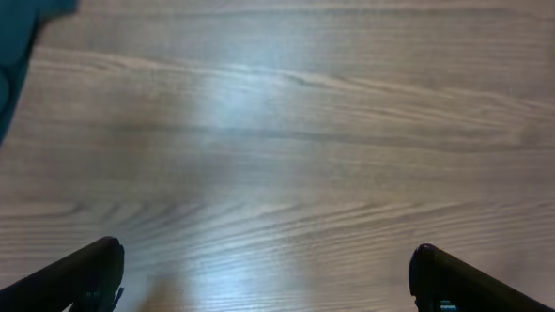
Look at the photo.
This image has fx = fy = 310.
Q: Along the gripper's forward direction, how far do the fingertips have left to the fabric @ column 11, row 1? Tell me briefly.
A: Approximately 22.1 centimeters.
Q: gripper has to go right for the fabric? (yes/no)
A: No
Q: In the end effector's frame, where vertically is the fabric compared with the gripper's line of pointing? Answer in a sentence.
A: Offset is 7.0 centimeters up.
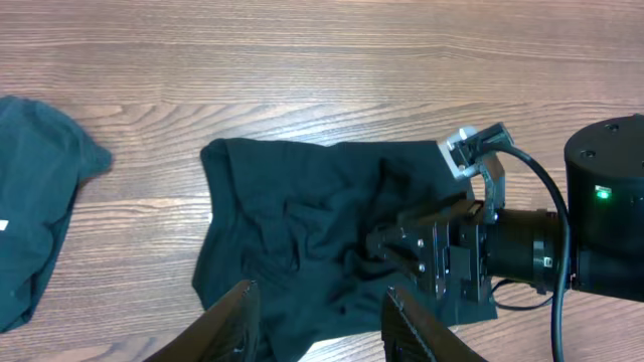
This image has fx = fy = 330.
Q: Along the gripper's forward direction, how far do the fingertips have left to the cloth @ column 52, row 156? Tell me briefly.
A: Approximately 25.8 centimeters.
Q: gripper has to go right for the cloth @ column 52, row 156? (yes/no)
A: No
